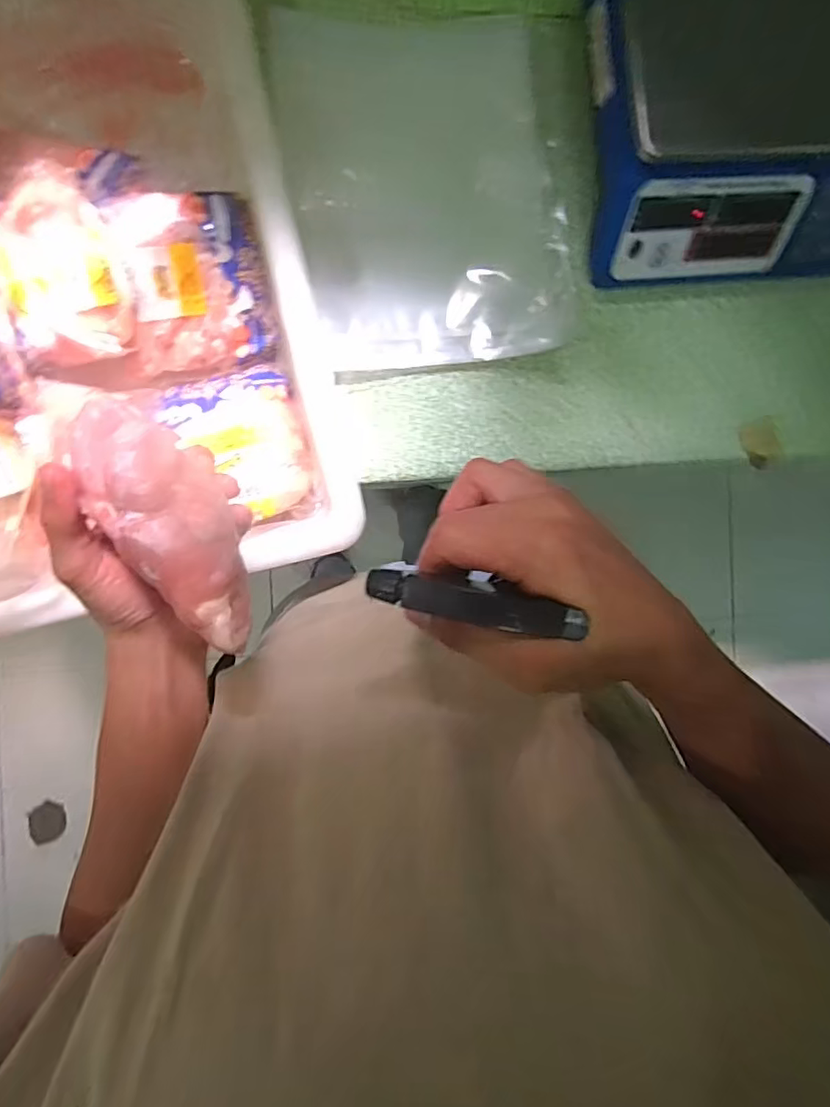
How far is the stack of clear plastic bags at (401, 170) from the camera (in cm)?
57.3
